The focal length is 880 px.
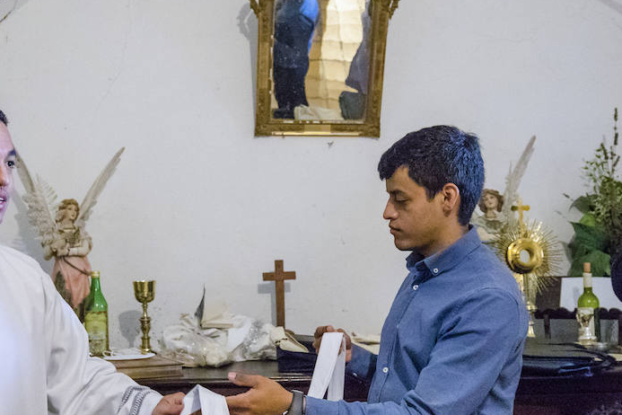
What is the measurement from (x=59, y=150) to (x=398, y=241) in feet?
7.06

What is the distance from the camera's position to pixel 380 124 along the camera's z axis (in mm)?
4351

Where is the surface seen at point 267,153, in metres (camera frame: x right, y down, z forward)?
(-0.22, -0.26, 4.29)

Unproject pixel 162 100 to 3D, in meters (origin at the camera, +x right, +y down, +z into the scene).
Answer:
(-0.71, -0.51, 4.20)

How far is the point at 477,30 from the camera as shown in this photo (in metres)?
4.53

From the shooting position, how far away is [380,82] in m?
4.27

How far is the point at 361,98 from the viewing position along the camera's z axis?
4.31 metres

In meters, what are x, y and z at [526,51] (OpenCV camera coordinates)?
(1.08, -0.78, 4.57)

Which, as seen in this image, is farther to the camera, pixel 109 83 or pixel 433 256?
pixel 109 83

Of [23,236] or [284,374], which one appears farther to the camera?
[23,236]

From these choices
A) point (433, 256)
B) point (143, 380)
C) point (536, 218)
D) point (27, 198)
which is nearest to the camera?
point (433, 256)

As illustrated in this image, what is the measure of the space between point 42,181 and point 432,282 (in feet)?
7.34

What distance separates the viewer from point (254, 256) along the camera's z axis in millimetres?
4254

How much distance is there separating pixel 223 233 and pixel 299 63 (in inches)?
34.8

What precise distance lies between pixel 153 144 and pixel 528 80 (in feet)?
6.25

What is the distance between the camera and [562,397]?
11.1 ft

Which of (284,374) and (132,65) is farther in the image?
(132,65)

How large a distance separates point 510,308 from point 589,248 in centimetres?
215

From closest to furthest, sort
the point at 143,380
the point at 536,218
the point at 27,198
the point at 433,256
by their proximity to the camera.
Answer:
the point at 433,256
the point at 143,380
the point at 27,198
the point at 536,218

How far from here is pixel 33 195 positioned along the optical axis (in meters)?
3.78

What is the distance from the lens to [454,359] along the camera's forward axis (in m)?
2.26

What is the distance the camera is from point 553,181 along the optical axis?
4565 mm

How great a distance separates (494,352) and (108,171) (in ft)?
7.42
